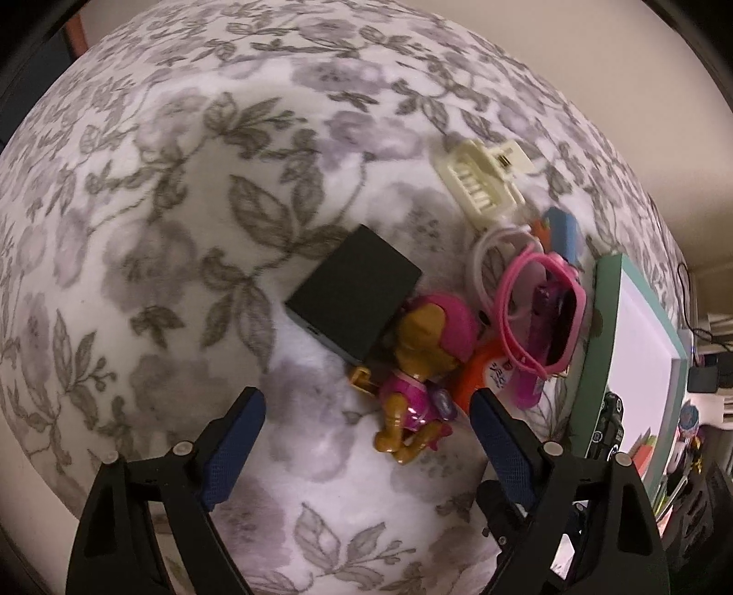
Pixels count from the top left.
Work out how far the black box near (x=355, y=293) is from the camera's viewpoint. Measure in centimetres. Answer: Depth: 11.5 cm.
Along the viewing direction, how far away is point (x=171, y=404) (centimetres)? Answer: That's 11.5 cm.
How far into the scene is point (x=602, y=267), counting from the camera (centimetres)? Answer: 17.8 cm, roughly.
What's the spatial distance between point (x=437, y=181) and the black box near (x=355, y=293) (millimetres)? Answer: It comes to 103 mm.
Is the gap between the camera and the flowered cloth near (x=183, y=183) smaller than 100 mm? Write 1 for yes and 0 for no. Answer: 0
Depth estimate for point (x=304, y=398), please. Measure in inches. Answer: It's roughly 5.2 in from the lens.
